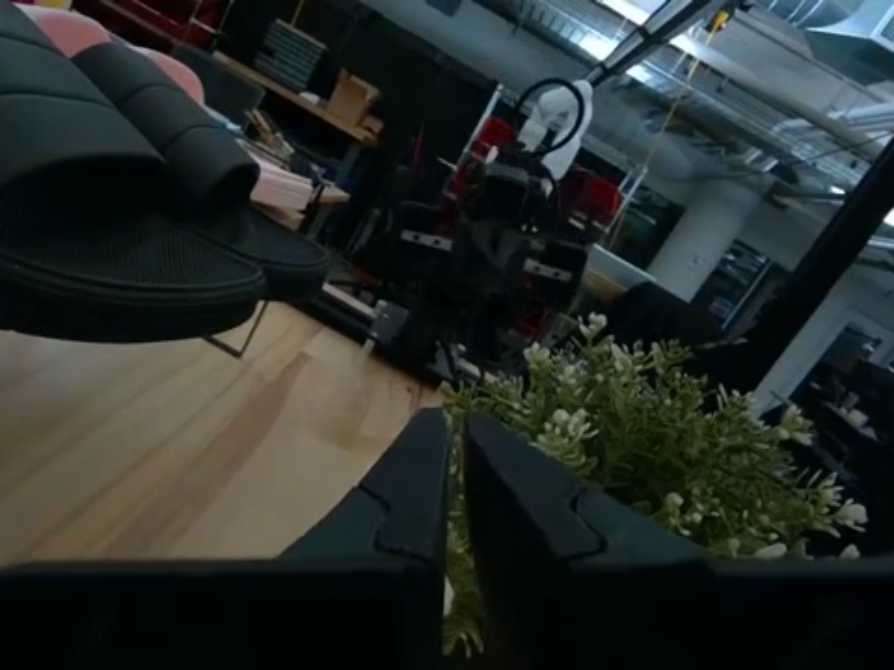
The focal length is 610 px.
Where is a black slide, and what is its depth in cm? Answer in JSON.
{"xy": [213, 168], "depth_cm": 25.2}
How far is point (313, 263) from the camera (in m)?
0.276
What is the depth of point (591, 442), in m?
0.246
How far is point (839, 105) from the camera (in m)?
3.831
